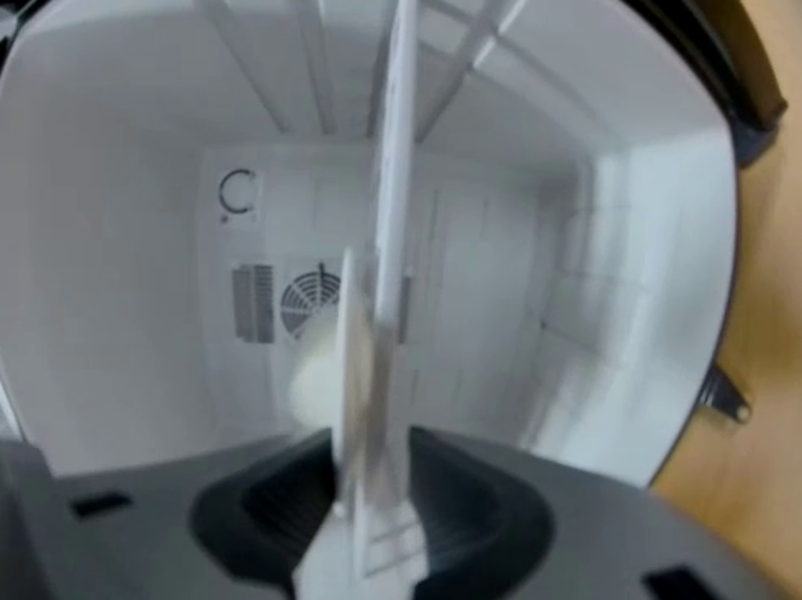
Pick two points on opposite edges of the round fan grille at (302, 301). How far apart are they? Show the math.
True size ~ 7.2 cm
Edge pixels: (281, 322), (331, 275)
Size in pixels = sqrt((331 - 281)**2 + (322 - 275)**2) = 69 px
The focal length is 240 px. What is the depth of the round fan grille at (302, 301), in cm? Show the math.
Depth = focal length * true size / size in pixels = 240 * 7.2 / 69 = 25.0 cm
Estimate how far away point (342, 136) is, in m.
0.20
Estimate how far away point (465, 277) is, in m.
0.25
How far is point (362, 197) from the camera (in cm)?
22.4
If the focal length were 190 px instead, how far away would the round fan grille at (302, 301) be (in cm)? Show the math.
Depth = focal length * true size / size in pixels = 190 * 7.2 / 69 = 19.8 cm
